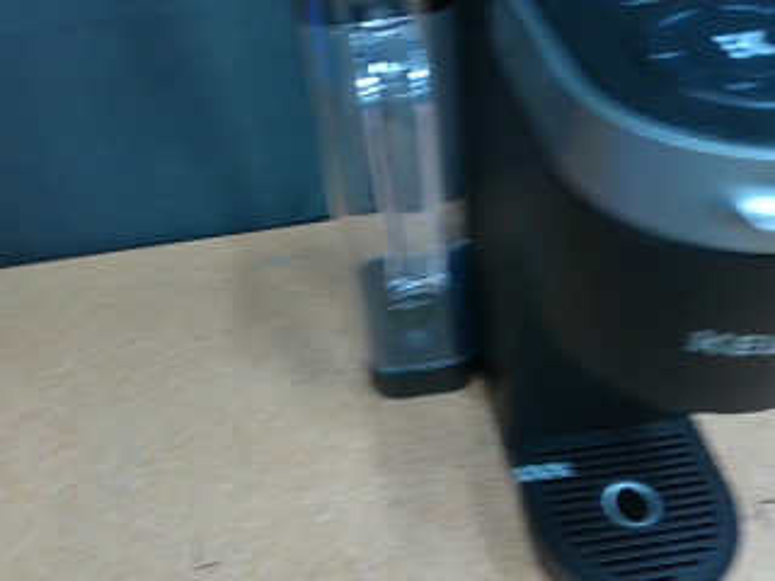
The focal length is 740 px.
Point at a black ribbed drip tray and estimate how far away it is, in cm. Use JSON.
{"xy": [628, 502], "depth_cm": 42.4}
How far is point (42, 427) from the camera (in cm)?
52.4
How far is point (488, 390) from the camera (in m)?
0.507
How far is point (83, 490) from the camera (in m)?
0.486
